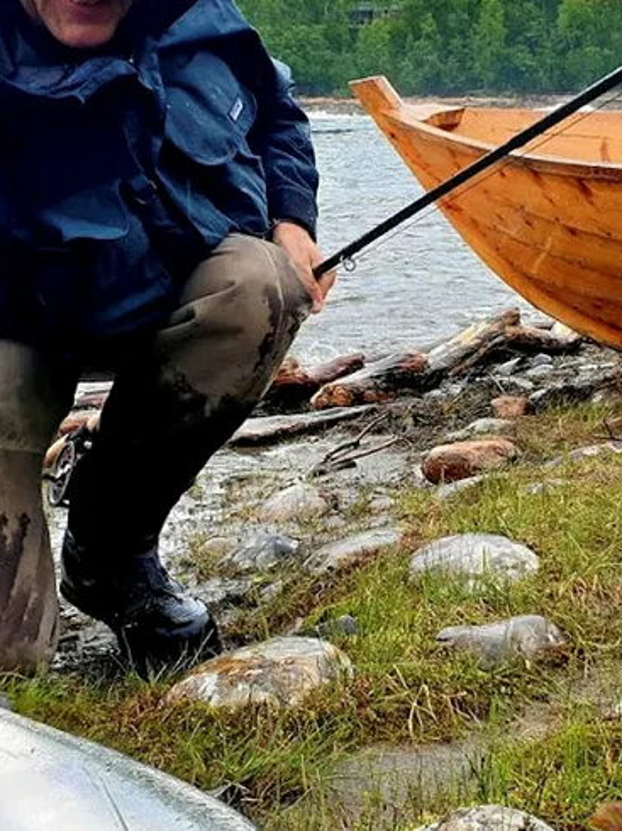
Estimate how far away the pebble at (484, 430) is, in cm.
608.2
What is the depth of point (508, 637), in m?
3.107
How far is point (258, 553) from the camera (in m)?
4.633
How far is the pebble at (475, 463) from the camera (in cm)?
533.6
